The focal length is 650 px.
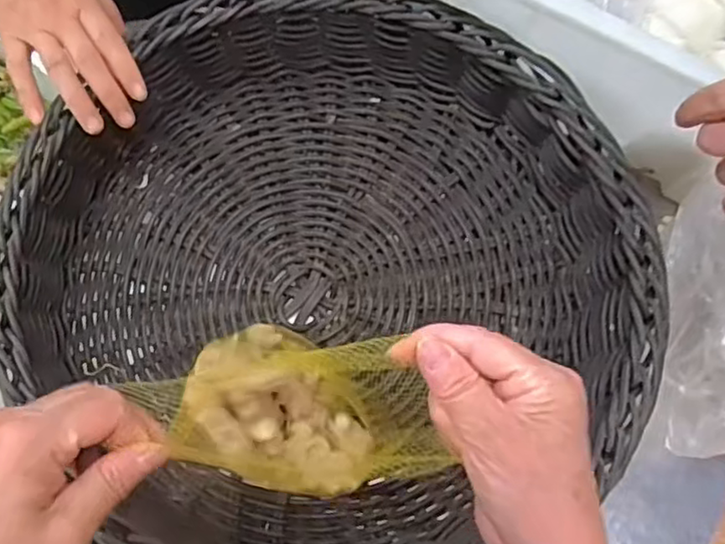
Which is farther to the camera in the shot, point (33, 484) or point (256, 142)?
point (256, 142)

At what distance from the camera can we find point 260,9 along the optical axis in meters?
0.476

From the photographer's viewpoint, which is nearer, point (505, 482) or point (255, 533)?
point (505, 482)

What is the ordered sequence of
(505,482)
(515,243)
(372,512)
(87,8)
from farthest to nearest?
(515,243)
(372,512)
(87,8)
(505,482)

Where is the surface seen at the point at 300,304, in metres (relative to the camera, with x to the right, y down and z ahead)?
(-0.051, 0.027, 0.517)

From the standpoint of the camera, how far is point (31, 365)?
41.9cm

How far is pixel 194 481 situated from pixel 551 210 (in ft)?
1.149

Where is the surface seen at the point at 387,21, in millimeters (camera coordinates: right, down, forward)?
(16, -185, 497)

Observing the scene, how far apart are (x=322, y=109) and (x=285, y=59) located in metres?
0.051

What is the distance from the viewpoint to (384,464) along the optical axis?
496 mm

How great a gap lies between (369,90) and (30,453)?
1.365 ft

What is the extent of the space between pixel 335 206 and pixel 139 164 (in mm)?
166

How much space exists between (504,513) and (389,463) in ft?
0.746

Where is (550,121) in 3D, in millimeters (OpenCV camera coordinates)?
(129, -106, 490)

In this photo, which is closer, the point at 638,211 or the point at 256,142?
the point at 638,211

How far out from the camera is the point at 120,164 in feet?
1.694

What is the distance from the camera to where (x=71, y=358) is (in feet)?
1.594

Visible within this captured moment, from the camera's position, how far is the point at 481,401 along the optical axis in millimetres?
290

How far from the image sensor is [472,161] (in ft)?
1.798

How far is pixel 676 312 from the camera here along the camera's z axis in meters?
0.519

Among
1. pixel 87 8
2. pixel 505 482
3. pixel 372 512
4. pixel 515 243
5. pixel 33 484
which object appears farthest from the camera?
pixel 515 243

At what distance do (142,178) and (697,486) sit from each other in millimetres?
501

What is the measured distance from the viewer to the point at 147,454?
27.0cm
